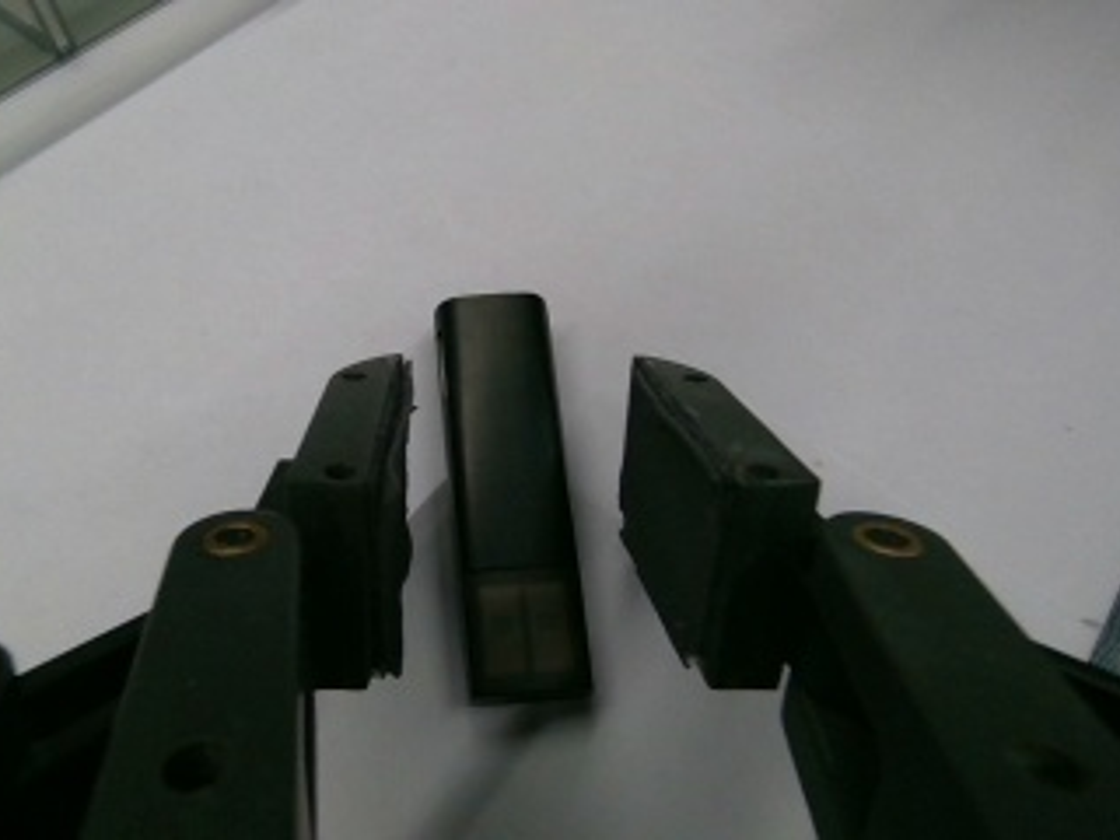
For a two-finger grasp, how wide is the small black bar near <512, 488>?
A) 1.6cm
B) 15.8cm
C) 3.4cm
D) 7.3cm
A)
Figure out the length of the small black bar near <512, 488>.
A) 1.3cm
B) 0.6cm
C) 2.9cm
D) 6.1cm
D)
